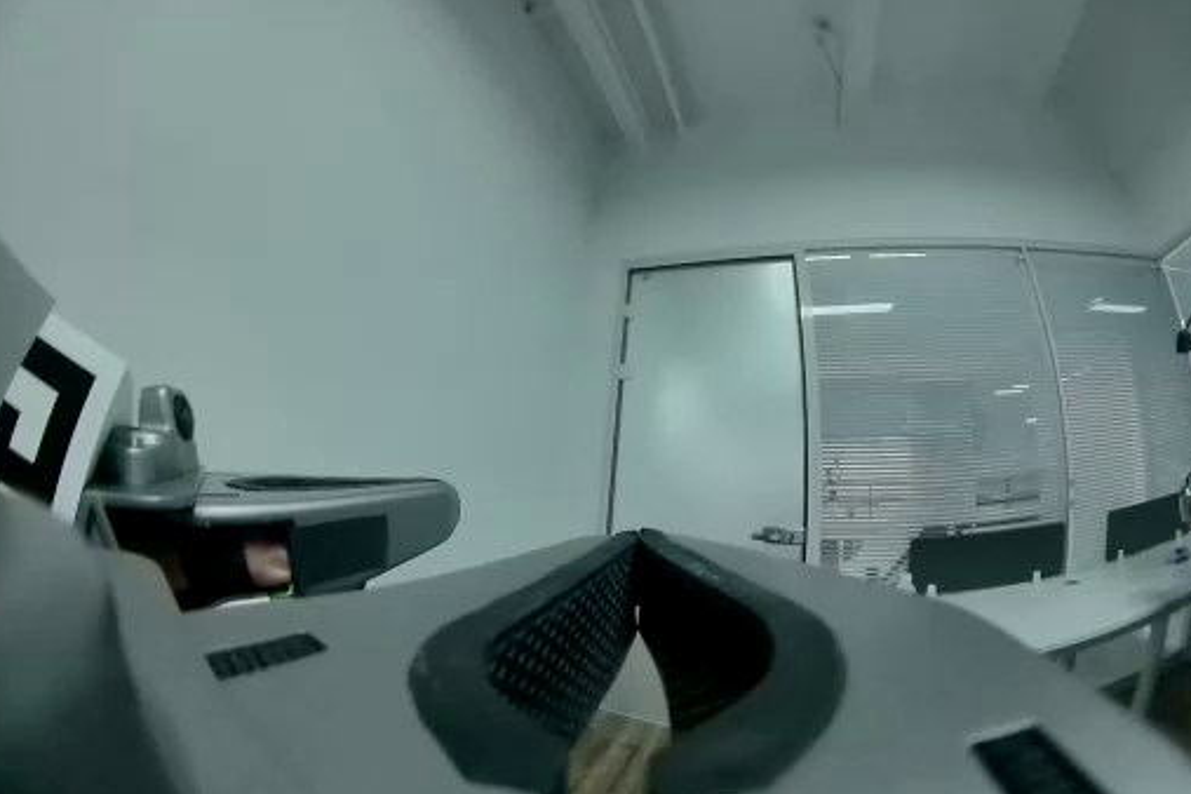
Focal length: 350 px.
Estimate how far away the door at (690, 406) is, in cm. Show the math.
Physical size ~ 90.4 cm
Edge pixels: (616, 406), (804, 406)
Size in the image = 804 - 616 = 188 px
Depth = focal length * physical size / size in the image = 350 * 90.4 / 188 = 168.3 cm
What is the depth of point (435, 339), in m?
1.084
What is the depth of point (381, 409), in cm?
88.6
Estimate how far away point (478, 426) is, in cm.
124.5
